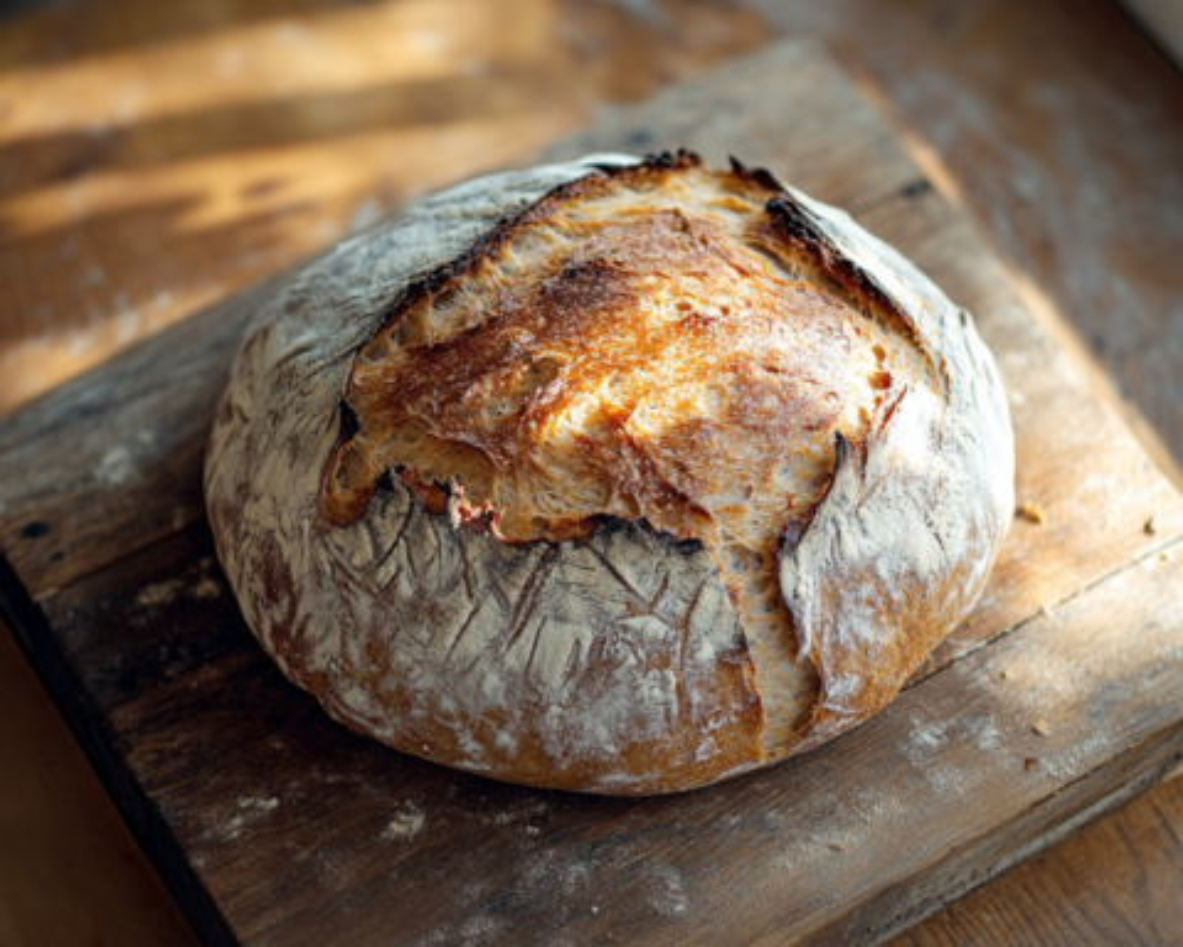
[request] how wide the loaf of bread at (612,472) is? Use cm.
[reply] 23 cm
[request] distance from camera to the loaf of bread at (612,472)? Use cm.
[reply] 51 cm
